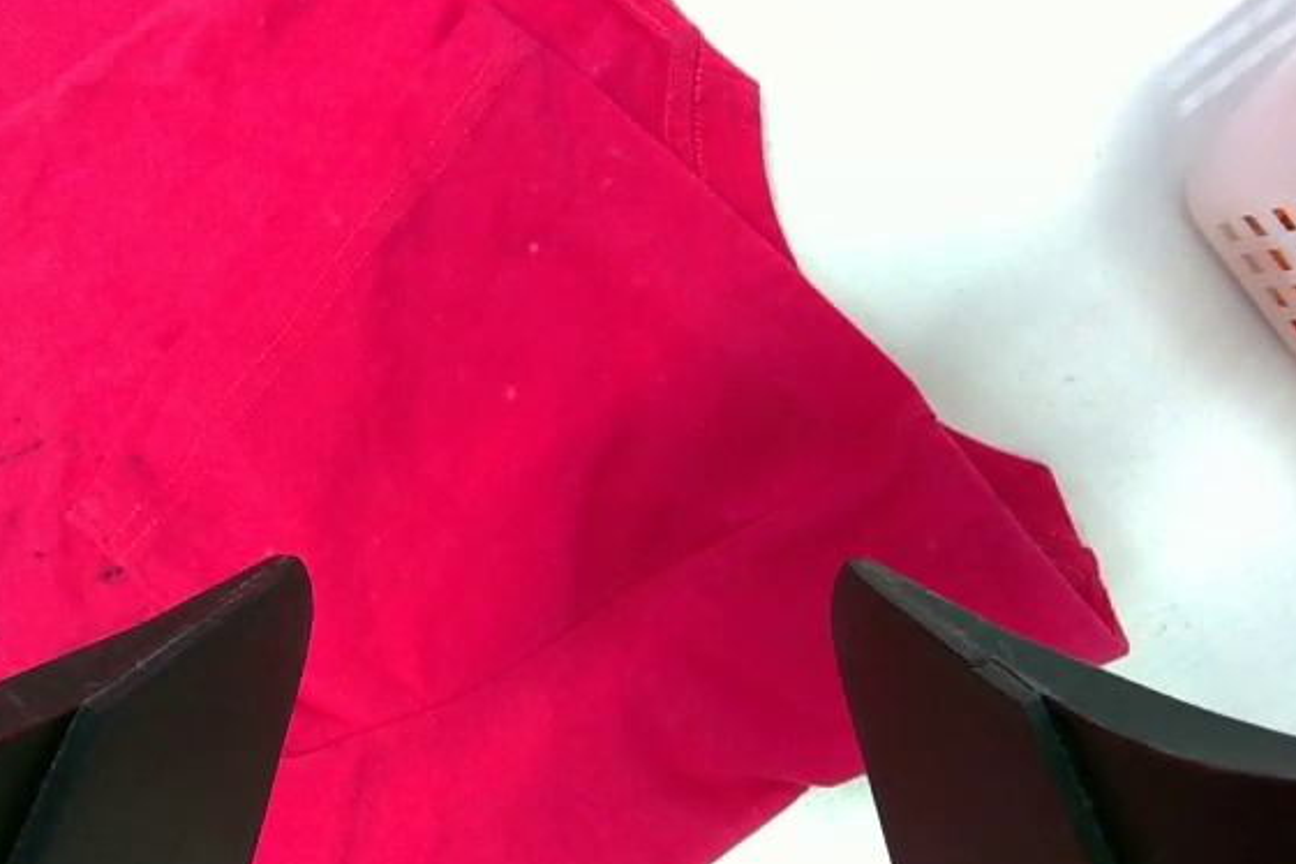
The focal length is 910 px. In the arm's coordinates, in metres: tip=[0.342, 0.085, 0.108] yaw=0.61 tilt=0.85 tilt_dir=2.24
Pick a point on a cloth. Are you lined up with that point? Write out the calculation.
Cloth: pixel (336, 234)
Going straight down, the gripper lands at: (584, 511)
Gap right in the image ≈ -0.070 m
Gap up in the image ≈ 0.078 m
Image right, in the arm's axes = (cos(yaw), sin(yaw)) = (cos(0.61), sin(0.61)) = (0.820, 0.573)
Image up, in the arm's axes = (-sin(yaw), cos(yaw)) = (-0.573, 0.820)
Move = gap right * image right + gap up * image up = -0.070 * (0.820, 0.573) + 0.078 * (-0.573, 0.820) = (-0.102, 0.024) m
Target = tip + move = (0.342, 0.085) + (-0.102, 0.024) = (0.240, 0.109) m
Distance to move = sqrt((-0.102)^2 + 0.024^2) = 0.105 m
Lined up (within 0.02 m)? 0.105 >= 0.02, so no
